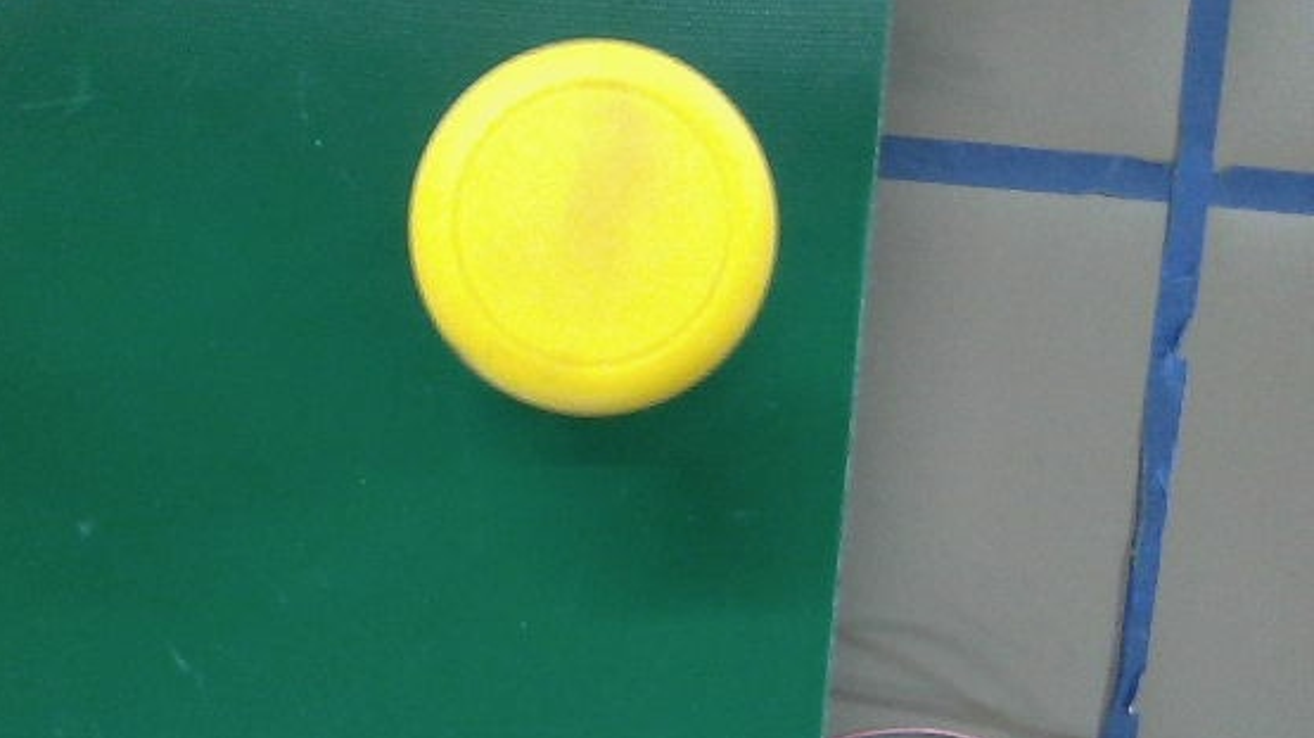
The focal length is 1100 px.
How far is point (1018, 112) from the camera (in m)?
0.258
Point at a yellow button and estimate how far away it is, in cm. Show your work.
Pixel: (594, 195)
Edges: (592, 41), (592, 414)
Size in pixels = 414 - 41 = 373 px
Actual size ≈ 4.8 cm
Depth = focal length × actual size / size in pixels = 1100 × 4.8 / 373 = 14.2 cm
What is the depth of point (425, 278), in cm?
14.6
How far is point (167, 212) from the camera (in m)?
0.178
